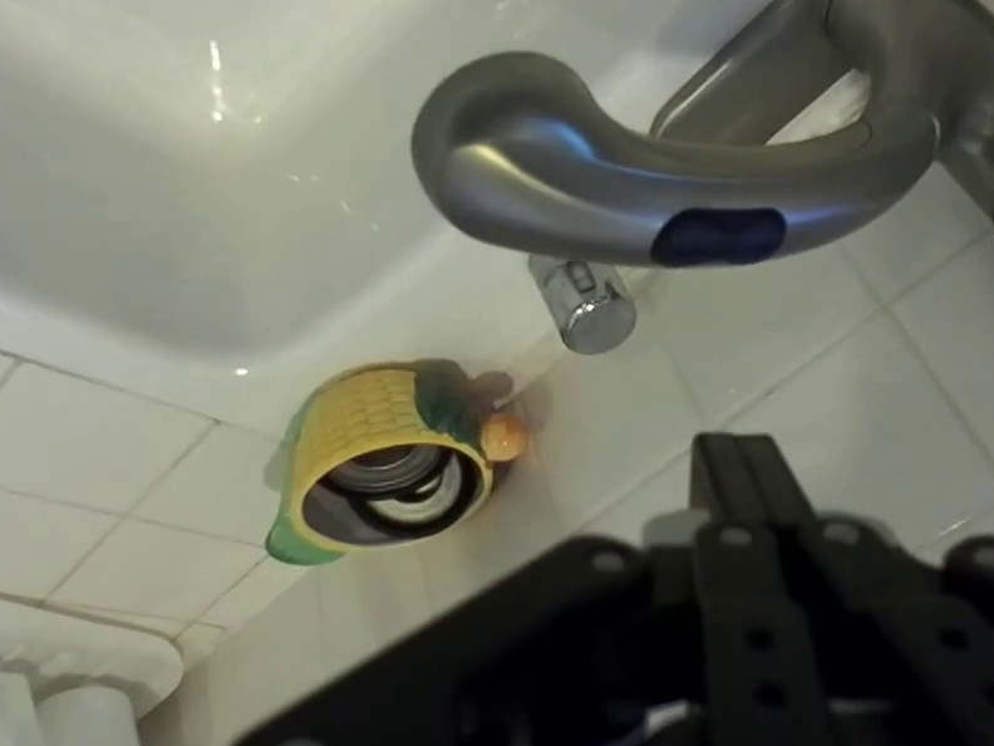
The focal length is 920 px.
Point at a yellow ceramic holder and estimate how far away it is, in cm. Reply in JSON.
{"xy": [370, 430], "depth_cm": 49.7}
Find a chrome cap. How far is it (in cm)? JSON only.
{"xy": [596, 315], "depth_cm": 46.8}
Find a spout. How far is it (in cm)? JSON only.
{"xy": [596, 191], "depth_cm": 23.5}
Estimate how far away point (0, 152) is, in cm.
49.1
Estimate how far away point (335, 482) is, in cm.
53.9
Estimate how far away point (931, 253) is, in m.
0.436
